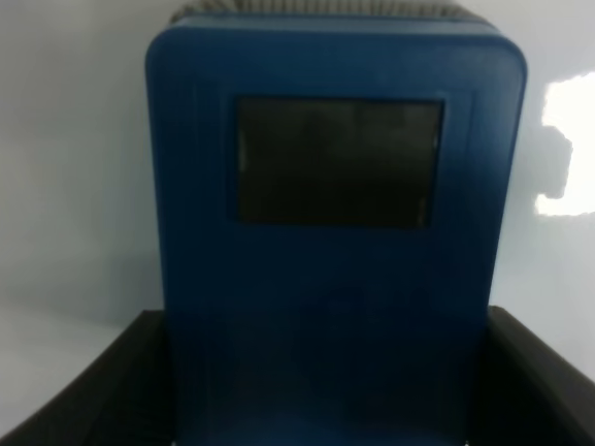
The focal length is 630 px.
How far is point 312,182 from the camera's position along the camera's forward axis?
99 millimetres

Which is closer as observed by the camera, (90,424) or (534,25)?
(90,424)

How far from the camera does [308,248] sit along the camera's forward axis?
0.103 metres

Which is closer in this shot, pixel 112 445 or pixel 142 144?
pixel 112 445

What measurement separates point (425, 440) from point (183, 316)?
0.162 ft

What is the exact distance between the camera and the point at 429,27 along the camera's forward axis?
0.096 meters

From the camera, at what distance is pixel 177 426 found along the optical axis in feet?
0.379

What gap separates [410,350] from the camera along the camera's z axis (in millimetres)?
109

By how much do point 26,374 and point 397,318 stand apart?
92mm

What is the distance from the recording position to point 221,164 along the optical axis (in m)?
0.098

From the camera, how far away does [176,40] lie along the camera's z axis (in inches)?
3.60

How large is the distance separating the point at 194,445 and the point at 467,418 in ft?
0.164

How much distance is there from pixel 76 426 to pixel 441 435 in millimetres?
65

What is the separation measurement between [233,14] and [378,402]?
7.1cm

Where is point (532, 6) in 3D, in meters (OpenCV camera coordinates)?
(0.044, -0.041, 0.118)

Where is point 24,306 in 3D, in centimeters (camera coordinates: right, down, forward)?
(-6.1, 1.9, 14.2)

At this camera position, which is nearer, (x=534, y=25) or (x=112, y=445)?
(x=112, y=445)

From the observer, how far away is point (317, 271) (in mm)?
104

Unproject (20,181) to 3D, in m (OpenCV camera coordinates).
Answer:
(-0.057, -0.009, 0.132)

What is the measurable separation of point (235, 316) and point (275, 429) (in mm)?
24

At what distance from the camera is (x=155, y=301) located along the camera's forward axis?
142mm
